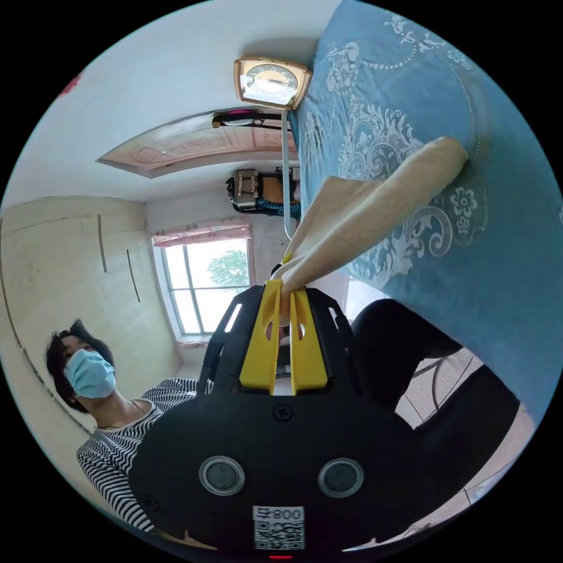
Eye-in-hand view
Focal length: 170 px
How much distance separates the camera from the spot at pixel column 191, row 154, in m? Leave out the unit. 1.83
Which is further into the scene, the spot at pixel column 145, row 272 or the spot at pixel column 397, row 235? spot at pixel column 145, row 272
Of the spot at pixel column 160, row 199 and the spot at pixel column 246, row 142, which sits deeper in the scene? spot at pixel column 160, row 199
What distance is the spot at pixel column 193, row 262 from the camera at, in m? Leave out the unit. 4.20
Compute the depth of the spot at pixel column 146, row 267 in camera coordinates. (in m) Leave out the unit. 3.64
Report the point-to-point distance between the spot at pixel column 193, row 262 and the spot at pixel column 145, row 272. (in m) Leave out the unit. 1.44
